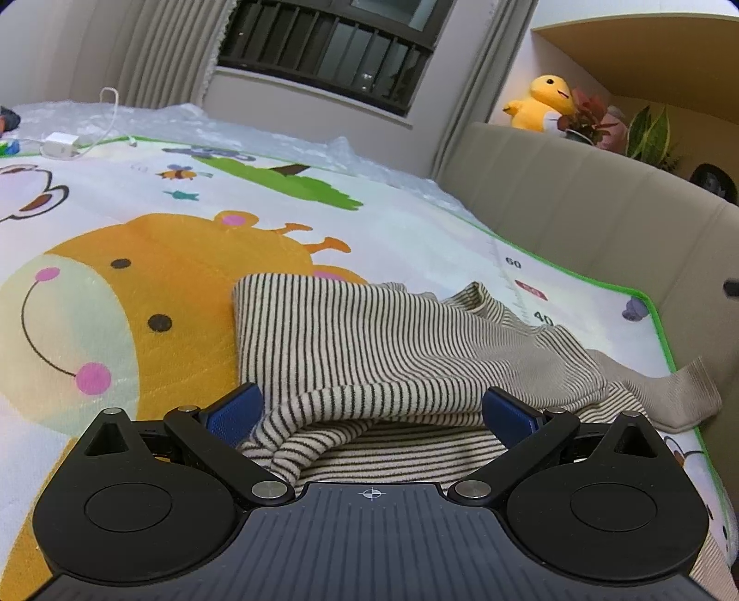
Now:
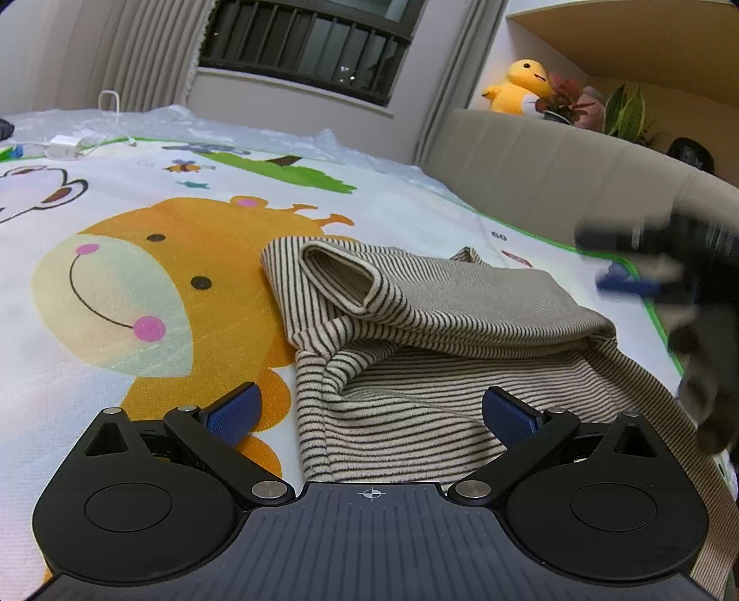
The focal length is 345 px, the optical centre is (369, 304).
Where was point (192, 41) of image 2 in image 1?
[212, 40]
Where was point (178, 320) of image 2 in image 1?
[127, 370]
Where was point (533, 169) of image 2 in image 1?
[552, 191]
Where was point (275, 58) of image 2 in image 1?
[294, 61]
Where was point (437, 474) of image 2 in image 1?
hidden
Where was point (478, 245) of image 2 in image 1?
[490, 274]
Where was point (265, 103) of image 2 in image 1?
[282, 106]
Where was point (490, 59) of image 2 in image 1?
[513, 73]
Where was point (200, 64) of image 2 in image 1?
[218, 62]
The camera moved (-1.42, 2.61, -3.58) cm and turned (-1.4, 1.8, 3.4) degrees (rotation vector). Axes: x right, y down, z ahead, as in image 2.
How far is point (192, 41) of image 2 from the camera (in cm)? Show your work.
Same point in image 1: (212, 40)
Lens distortion: too large to triangulate
Depth by eye ≈ 134.9 cm
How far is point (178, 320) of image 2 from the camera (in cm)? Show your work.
Same point in image 1: (127, 370)
Lens distortion: too large to triangulate
Depth by eye ≈ 15.8 cm
